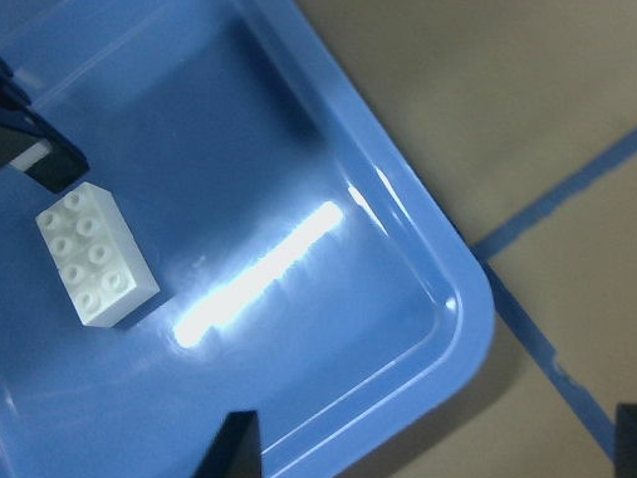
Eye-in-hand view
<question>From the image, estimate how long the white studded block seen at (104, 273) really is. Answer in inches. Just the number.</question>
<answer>3</answer>
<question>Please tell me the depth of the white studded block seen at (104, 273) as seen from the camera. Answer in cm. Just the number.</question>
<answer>30</answer>
